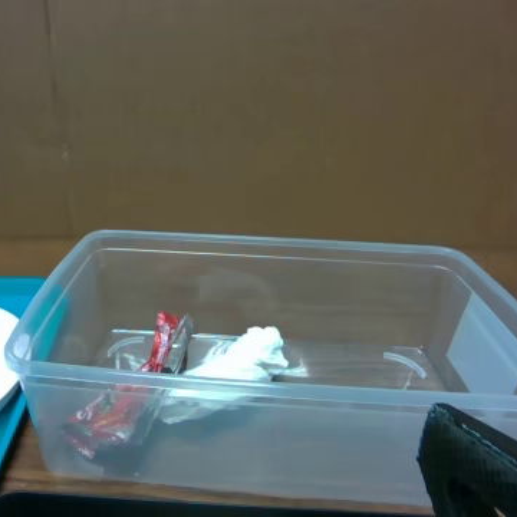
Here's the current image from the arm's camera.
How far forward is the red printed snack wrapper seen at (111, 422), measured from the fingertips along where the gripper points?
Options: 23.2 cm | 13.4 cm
13.4 cm
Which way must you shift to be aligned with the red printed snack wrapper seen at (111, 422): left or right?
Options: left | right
left
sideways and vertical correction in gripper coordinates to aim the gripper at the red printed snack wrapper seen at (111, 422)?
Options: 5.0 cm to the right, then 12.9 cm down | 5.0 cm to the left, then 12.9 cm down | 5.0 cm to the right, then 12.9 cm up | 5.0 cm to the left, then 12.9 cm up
5.0 cm to the left, then 12.9 cm down
